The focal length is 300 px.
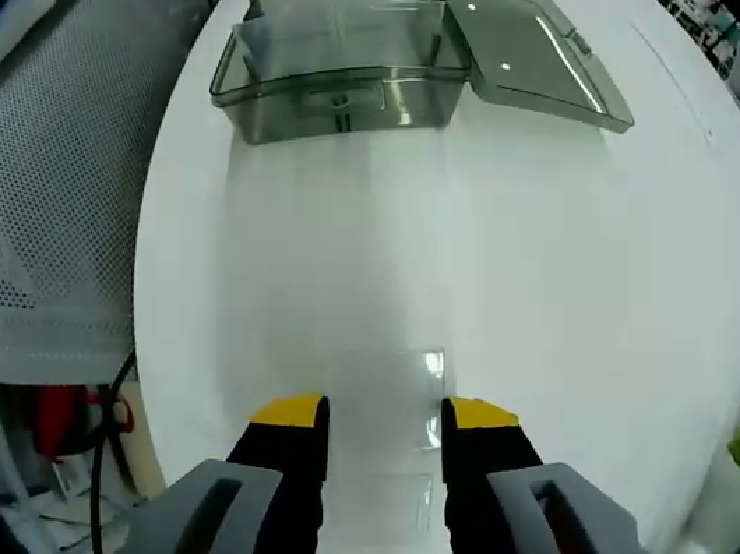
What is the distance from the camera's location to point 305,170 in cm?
14.1

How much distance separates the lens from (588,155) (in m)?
0.138

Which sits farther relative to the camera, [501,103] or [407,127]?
[407,127]

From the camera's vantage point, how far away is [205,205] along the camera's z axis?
0.463ft

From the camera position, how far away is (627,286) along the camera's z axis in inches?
4.94

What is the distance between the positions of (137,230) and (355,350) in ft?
0.509

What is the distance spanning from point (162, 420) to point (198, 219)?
11.8 cm

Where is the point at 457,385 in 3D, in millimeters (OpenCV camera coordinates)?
(39, 50, 123)

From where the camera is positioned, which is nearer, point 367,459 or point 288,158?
point 367,459

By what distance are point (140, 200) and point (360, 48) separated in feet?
0.586

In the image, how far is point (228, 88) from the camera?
0.343ft

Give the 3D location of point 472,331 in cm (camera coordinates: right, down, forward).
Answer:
(4.6, 2.5, 12.7)

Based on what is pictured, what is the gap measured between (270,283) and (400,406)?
82 mm

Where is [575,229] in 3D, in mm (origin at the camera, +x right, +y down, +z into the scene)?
(112, -25, 132)

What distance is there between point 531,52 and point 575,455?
248mm

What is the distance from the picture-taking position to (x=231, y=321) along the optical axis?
5.18 inches

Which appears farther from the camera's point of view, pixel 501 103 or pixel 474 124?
pixel 474 124

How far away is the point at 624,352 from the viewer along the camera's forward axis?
120 millimetres

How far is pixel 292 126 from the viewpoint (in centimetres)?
12.5

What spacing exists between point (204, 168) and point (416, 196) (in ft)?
0.401

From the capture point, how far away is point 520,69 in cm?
12.3
